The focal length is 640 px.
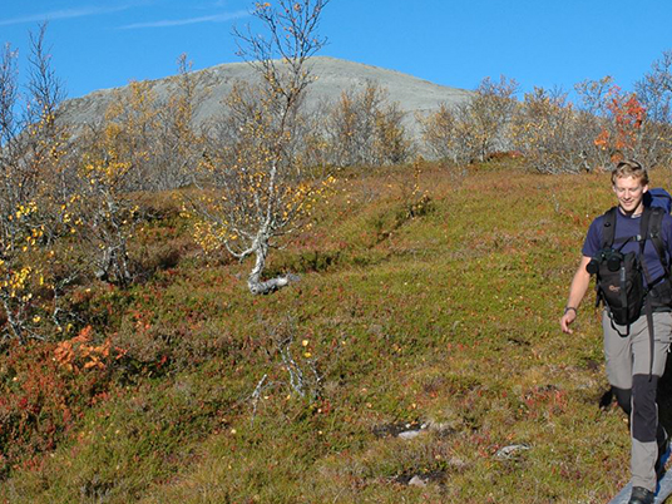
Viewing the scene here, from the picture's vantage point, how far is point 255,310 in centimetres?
1439

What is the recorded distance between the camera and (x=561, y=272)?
52.2 feet

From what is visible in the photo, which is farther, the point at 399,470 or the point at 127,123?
the point at 127,123

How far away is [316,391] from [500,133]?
68262 mm

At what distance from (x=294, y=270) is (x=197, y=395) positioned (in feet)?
27.6

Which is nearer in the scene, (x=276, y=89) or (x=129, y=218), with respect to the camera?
(x=276, y=89)

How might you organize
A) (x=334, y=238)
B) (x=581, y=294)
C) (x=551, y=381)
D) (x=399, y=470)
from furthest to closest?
1. (x=334, y=238)
2. (x=551, y=381)
3. (x=399, y=470)
4. (x=581, y=294)

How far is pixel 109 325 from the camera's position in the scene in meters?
13.9

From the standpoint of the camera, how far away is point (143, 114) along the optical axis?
64.8 meters

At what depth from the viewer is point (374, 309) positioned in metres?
13.8

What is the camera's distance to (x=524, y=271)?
1607 cm

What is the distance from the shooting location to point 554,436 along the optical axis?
7589 millimetres

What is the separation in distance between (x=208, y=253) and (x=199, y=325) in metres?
7.70

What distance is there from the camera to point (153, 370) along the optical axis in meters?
11.6

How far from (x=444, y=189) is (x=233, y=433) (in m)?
23.0

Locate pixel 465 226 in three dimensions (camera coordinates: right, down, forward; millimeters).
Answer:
(4723, -934, 22886)

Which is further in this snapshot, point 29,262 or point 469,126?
point 469,126

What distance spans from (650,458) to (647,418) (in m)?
0.35

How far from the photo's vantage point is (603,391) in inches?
350

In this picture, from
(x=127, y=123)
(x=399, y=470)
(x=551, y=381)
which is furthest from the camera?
(x=127, y=123)

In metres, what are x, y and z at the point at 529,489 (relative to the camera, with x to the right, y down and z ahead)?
(1.96, 2.41, 6.35)

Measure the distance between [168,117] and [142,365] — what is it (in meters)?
49.5

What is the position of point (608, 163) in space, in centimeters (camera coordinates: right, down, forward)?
(2009, -652, 4549)
